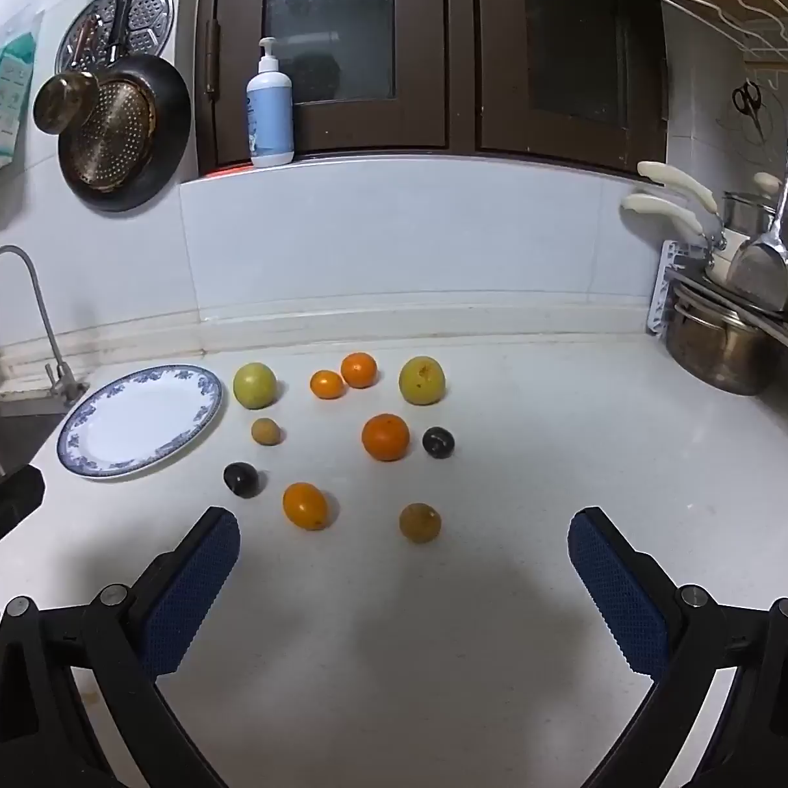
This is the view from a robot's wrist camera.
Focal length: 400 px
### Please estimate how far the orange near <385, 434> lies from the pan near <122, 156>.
Just about 47.3 cm.

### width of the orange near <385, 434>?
I'd say 4.1 cm.

